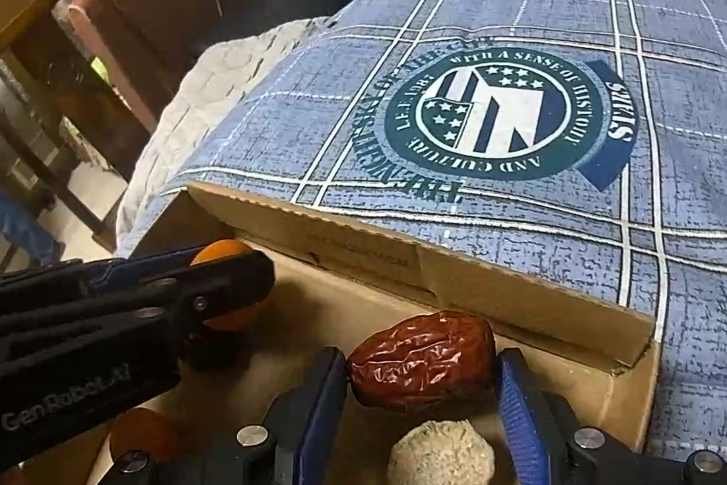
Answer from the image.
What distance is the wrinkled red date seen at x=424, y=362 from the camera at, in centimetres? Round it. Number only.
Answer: 11
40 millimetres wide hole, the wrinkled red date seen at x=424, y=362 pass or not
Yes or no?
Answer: Yes
